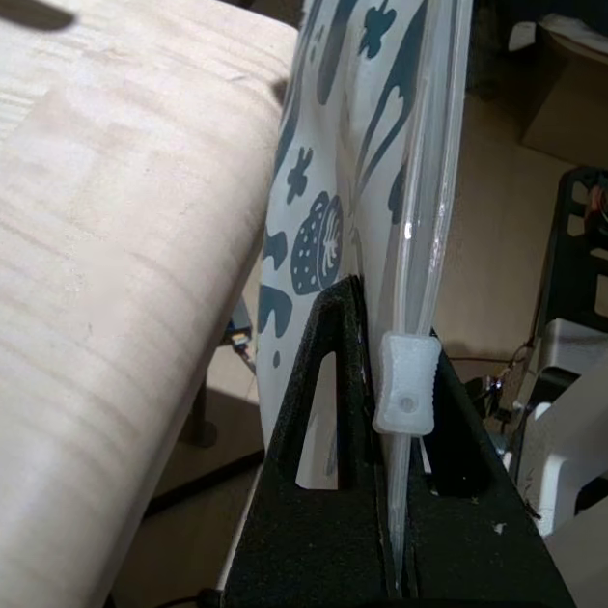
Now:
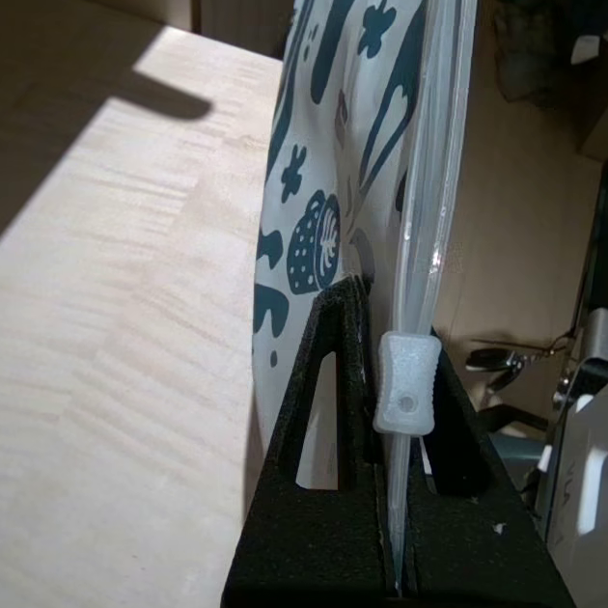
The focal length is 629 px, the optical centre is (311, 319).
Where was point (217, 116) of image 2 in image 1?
[79, 28]
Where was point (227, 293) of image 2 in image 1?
[64, 201]
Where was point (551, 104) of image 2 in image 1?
[494, 96]
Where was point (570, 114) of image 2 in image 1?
[512, 106]
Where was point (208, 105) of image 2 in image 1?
[72, 18]
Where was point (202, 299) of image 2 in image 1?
[35, 205]
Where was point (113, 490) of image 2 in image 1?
out of view
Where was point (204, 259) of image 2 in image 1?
[43, 166]
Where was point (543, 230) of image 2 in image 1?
[483, 218]
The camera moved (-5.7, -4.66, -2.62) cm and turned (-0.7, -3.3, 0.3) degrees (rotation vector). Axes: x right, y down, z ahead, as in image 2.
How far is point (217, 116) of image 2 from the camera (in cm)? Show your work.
Same point in image 1: (79, 28)
Lens distortion: small
With the camera's turn undone = (79, 28) rotated by (0.7, 3.3, -0.3) degrees = (117, 25)
Parallax in x = 117 − 217 = -100 px
Pixels from centre = 117 − 311 = -194 px
Depth = (focal length × move right − pixels from centre × move ahead) ÷ parallax = (629 × (-5.7) − (-194) × (-2.62)) ÷ (-100) = (-3585.3 − 508.28) ÷ (-100) = -4093.58 ÷ (-100) = 40.9 cm
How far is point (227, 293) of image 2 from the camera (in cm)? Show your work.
Same point in image 1: (64, 201)
Lens distortion: small
With the camera's turn undone = (64, 201) rotated by (0.7, 3.3, -0.3) degrees = (104, 197)
Parallax in x = 104 − 227 = -123 px
Pixels from centre = 104 − 311 = -207 px
Depth = (focal length × move right − pixels from centre × move ahead) ÷ parallax = (629 × (-5.7) − (-207) × (-2.62)) ÷ (-123) = (-3585.3 − 542.34) ÷ (-123) = -4127.64 ÷ (-123) = 33.6 cm
